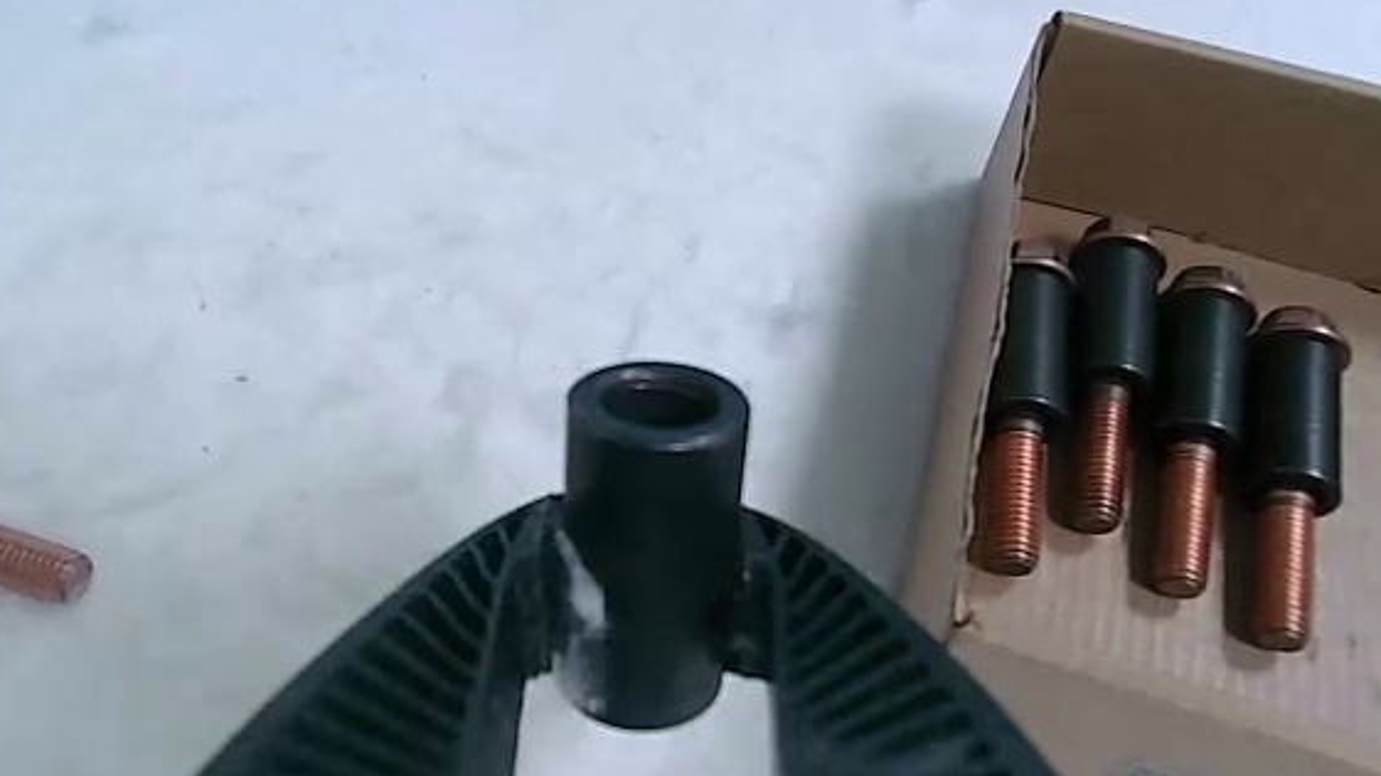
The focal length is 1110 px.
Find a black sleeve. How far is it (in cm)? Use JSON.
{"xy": [656, 452], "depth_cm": 11.5}
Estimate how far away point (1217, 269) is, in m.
0.237
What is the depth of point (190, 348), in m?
0.231
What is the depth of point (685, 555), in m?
0.120
